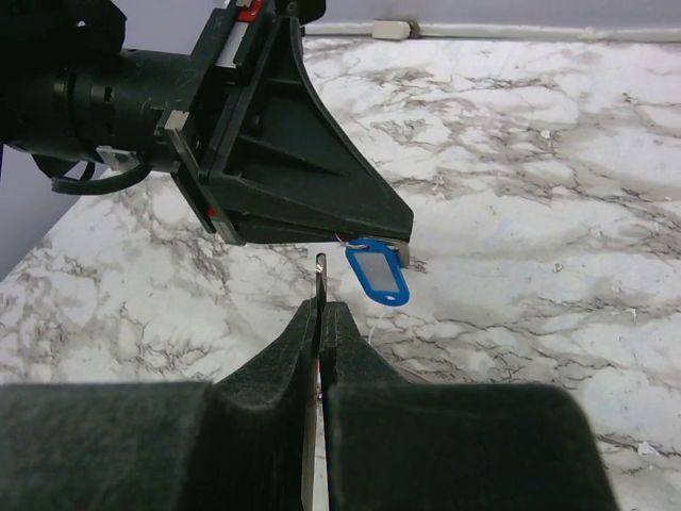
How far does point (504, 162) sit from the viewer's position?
40.1cm

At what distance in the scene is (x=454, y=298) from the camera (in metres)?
0.34

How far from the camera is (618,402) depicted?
0.27m

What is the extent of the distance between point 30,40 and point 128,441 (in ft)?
0.71

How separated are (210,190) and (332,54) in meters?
0.52

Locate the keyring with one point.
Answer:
[378, 273]

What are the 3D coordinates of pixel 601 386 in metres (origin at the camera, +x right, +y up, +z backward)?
(0.171, -0.085, -0.274)

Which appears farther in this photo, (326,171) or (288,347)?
(326,171)

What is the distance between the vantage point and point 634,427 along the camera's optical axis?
256mm

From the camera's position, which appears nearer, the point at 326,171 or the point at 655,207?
the point at 326,171

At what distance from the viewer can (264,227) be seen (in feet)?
0.63

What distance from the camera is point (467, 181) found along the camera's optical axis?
15.86 inches

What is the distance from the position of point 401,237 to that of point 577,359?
19.5 cm

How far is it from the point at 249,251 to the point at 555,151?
0.32m

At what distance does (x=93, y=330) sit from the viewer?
463mm

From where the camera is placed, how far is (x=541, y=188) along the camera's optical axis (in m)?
0.37

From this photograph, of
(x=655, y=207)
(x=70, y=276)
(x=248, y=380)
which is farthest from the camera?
(x=70, y=276)

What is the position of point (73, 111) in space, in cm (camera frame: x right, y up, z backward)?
(-12.0, 6.5, -18.5)
